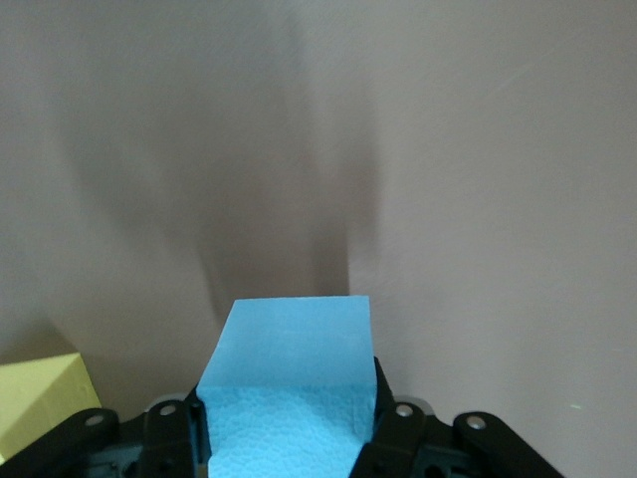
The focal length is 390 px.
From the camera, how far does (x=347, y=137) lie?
180 mm

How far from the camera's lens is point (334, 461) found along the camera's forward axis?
5.20 inches

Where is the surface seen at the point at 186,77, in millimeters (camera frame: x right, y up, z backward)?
(-60, 73, -169)

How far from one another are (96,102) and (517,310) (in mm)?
235

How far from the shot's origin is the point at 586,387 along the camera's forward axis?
0.757 ft

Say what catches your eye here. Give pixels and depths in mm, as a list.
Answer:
- light blue block [289,383]: 125 mm

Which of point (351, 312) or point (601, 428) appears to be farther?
point (601, 428)

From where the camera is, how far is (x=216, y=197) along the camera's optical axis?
0.609 feet

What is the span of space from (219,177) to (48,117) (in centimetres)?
7.9

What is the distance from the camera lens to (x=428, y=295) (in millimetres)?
207

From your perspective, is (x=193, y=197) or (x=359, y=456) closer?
(x=359, y=456)

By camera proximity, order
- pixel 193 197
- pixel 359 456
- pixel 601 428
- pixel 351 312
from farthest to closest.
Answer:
1. pixel 601 428
2. pixel 193 197
3. pixel 351 312
4. pixel 359 456

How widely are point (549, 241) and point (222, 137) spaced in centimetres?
17.4

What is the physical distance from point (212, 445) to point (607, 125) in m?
0.22

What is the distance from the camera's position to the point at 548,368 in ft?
0.74

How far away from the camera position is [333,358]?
5.34 inches

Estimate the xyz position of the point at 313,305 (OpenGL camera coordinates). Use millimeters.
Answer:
(-4, -27, -169)

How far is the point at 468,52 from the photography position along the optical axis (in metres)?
0.17
